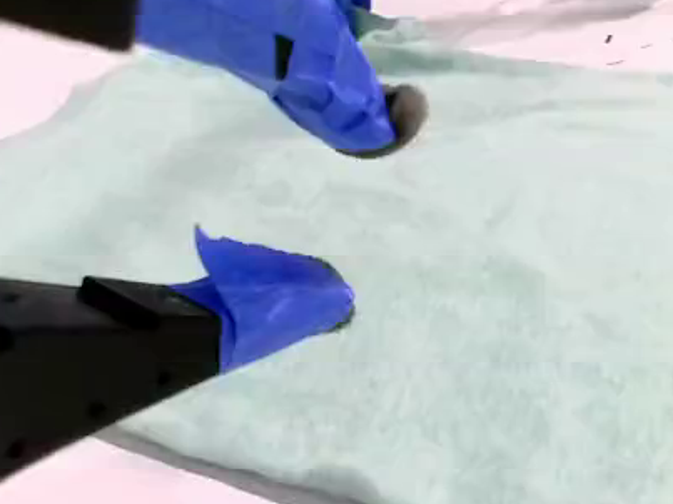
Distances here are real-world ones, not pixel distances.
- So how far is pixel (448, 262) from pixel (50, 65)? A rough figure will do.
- Approximately 26 centimetres.
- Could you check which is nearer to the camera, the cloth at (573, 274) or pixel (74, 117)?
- The cloth at (573, 274).
